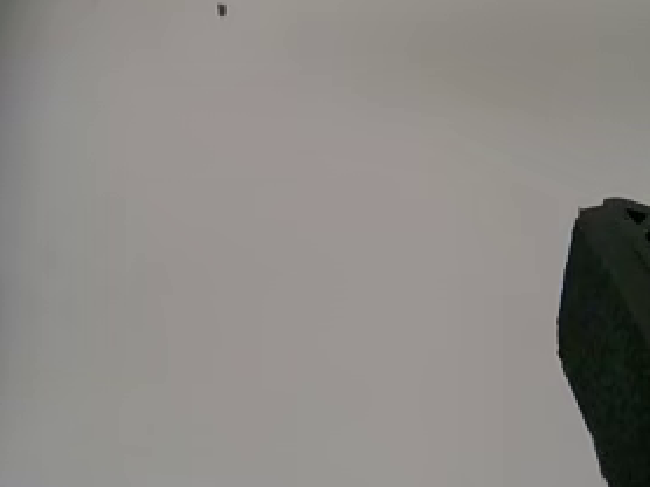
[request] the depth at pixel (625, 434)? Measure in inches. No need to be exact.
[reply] approximately 4in
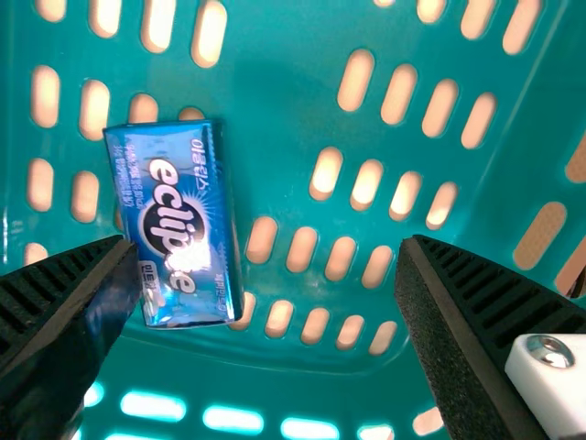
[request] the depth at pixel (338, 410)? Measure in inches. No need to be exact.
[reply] approximately 7in
